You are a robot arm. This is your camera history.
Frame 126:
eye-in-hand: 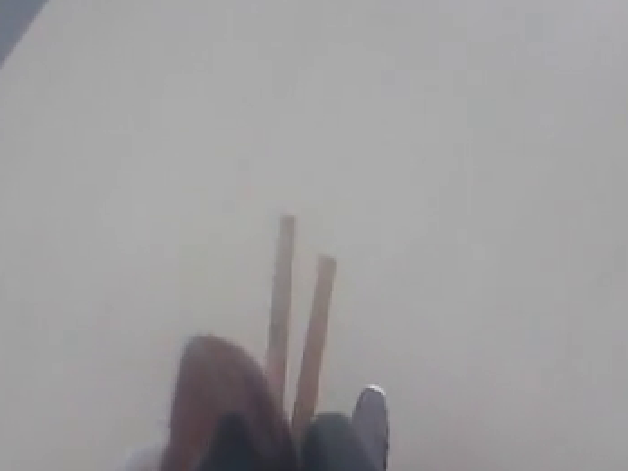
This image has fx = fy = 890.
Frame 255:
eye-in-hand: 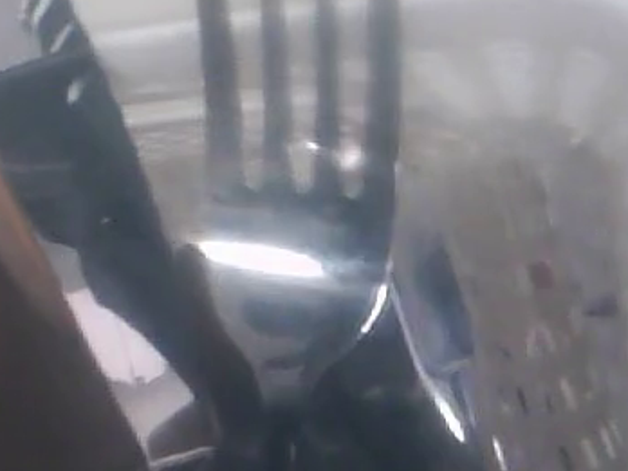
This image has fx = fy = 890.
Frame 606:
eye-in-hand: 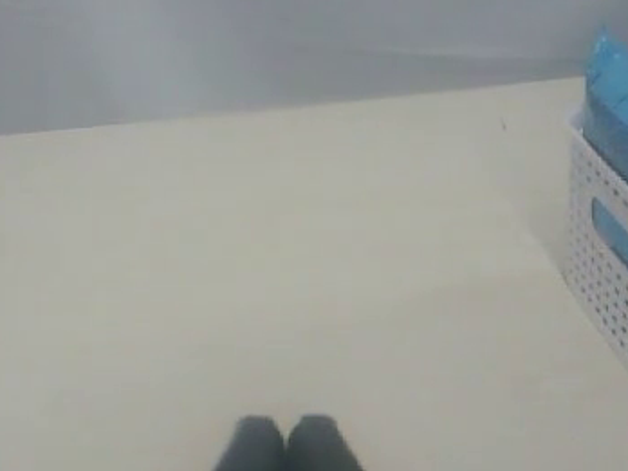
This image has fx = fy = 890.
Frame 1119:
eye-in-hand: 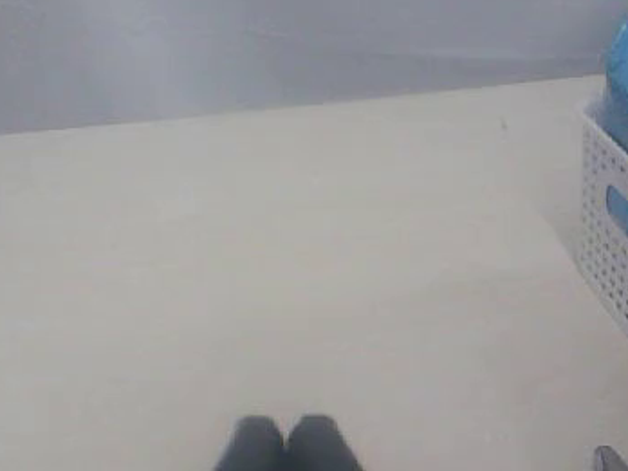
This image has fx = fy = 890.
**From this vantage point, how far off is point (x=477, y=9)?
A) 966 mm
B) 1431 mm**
A

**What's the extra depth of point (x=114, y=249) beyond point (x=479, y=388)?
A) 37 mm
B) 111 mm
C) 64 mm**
B

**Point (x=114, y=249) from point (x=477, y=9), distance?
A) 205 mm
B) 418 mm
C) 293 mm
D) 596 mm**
D

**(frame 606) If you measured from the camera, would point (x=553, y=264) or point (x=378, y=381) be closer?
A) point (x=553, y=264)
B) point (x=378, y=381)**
B

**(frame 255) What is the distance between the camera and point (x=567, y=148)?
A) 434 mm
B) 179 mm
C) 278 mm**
B

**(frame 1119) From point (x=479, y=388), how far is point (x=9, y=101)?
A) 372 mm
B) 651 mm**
B

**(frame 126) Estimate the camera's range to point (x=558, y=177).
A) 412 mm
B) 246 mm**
A

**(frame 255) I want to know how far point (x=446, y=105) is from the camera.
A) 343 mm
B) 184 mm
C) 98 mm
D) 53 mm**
B

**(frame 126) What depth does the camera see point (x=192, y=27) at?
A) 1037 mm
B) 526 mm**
B

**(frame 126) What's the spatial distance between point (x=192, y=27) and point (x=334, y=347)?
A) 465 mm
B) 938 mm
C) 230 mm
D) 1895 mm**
C

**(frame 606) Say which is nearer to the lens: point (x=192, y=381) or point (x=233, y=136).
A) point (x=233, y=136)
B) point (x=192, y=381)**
B

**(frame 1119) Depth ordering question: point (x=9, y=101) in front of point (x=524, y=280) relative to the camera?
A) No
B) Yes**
A

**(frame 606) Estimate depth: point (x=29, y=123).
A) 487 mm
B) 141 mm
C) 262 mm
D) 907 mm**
D

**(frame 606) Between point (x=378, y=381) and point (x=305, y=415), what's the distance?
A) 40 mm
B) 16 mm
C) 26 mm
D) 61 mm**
A

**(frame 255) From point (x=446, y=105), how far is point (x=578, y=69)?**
27 mm

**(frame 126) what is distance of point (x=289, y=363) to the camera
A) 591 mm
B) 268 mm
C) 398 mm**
C

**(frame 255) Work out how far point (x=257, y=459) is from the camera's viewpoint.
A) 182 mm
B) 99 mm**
B

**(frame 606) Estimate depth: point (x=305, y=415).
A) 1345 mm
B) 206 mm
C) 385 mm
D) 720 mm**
C

